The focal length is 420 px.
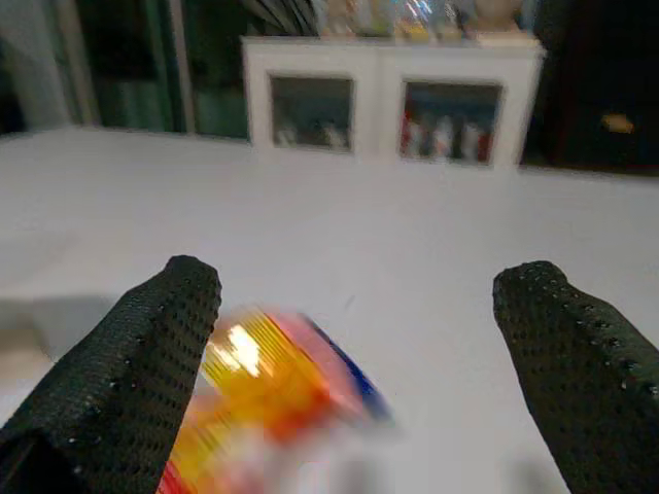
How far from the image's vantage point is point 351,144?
107.4 cm

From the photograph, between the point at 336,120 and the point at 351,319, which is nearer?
the point at 351,319

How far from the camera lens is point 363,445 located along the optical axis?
196 mm

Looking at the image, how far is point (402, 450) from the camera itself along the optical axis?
19.3cm

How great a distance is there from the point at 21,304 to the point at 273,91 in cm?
89.9

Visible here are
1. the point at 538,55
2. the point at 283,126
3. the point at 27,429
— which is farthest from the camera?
the point at 283,126

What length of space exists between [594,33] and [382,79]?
0.447m

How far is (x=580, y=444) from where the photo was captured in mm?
69

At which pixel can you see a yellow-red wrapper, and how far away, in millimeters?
(257, 387), 201 millimeters

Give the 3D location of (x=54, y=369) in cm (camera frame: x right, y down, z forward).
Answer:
(-4.2, 1.9, 6.2)

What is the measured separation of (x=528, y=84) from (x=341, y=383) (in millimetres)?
919

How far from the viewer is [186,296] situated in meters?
0.084

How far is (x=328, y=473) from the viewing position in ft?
0.598

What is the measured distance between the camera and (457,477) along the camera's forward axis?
0.181 meters

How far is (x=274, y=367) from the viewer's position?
0.206m

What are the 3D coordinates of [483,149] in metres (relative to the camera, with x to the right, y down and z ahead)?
(0.383, -0.228, 1.022)

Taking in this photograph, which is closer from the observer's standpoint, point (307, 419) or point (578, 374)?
point (578, 374)

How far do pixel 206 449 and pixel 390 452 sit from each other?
0.084 metres
